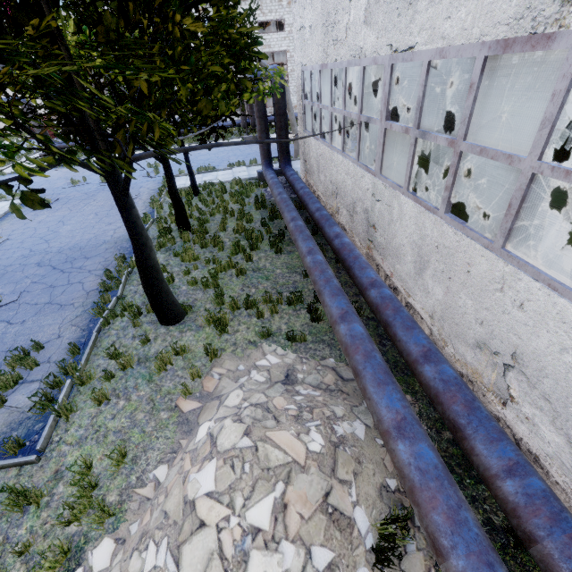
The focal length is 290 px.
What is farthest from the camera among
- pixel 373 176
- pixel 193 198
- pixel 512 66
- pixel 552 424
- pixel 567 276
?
pixel 193 198

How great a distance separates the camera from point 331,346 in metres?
6.56

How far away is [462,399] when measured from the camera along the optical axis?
13.0 feet

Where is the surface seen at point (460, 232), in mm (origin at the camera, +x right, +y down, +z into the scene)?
(2933, -893, 4801)

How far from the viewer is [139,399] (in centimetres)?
589

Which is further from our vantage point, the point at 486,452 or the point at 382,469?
the point at 382,469

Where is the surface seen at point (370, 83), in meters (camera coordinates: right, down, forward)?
(6.13, -14.70, 20.77)

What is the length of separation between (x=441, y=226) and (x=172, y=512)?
6171mm

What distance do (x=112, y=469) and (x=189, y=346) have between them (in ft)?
8.97

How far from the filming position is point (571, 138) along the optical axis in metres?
7.36

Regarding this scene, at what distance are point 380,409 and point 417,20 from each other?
21.1 ft

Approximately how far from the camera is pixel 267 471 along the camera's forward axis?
372cm

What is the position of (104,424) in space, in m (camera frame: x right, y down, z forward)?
(-3.51, 2.66, 5.52)

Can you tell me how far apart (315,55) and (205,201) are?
25.8ft

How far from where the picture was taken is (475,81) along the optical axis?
404cm

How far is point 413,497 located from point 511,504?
1018 millimetres

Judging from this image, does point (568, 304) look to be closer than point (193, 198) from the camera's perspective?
Yes

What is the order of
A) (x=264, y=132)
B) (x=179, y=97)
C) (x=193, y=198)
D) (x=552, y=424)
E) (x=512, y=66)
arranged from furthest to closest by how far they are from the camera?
(x=193, y=198), (x=264, y=132), (x=512, y=66), (x=179, y=97), (x=552, y=424)

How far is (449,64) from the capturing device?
1424 centimetres

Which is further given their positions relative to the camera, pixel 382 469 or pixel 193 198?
pixel 193 198

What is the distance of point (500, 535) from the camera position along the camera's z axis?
148 inches

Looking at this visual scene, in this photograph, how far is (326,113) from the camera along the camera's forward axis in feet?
47.3

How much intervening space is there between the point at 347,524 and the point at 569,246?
498cm
